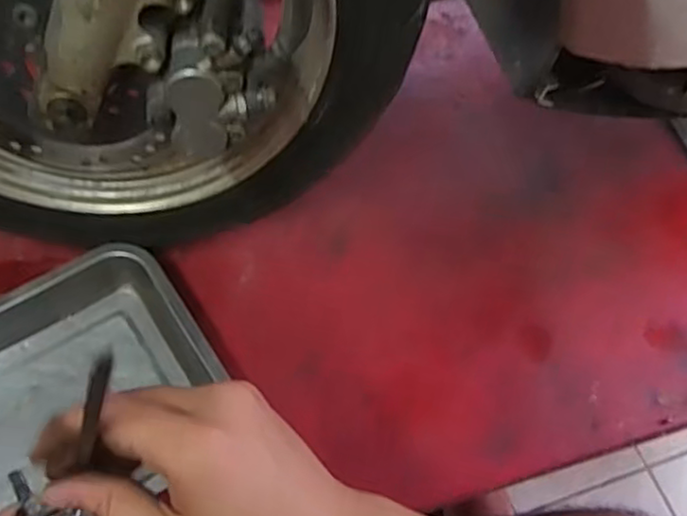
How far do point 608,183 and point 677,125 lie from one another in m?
0.128

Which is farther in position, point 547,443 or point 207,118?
point 547,443

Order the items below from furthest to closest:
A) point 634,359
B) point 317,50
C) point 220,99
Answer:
1. point 634,359
2. point 317,50
3. point 220,99

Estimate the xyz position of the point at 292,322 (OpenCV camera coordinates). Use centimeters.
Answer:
(-4.8, 6.0, 60.7)

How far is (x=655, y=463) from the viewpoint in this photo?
37.15 inches

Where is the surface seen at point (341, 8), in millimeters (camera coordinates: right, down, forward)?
(-4, -151, 435)

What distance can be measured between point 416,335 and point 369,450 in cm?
11.6

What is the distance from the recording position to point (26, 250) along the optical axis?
23.97 inches

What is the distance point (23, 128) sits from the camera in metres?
0.446

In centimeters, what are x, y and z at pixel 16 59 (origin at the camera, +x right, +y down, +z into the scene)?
(-20.3, -12.2, 40.5)

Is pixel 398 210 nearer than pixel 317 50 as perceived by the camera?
No

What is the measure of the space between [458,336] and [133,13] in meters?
0.403

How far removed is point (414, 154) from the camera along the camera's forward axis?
0.714 metres

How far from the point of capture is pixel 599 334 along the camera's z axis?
654mm

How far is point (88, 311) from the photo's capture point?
576mm

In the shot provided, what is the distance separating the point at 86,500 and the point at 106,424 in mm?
46

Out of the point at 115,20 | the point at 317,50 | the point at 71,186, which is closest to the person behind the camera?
the point at 115,20

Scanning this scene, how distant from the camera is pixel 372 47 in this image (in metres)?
0.455

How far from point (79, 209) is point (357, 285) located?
260mm

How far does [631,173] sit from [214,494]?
626 mm

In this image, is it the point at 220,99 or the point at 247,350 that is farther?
the point at 247,350

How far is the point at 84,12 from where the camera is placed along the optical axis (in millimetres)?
336

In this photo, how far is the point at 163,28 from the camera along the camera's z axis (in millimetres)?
368
